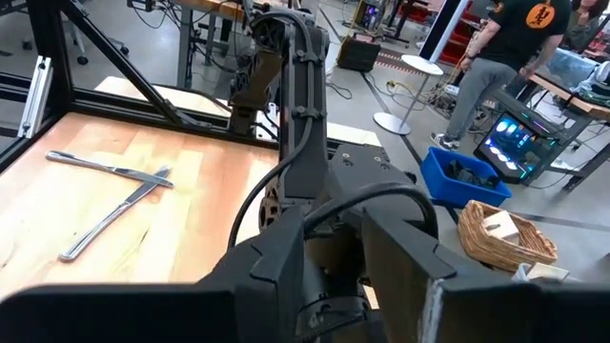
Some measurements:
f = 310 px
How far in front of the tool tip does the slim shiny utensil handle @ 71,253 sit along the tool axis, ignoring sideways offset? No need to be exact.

approximately 0.24 m

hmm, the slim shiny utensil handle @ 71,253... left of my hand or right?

left

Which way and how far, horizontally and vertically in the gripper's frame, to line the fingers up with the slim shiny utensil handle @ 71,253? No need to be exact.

left 0.32 m, then down 0.19 m

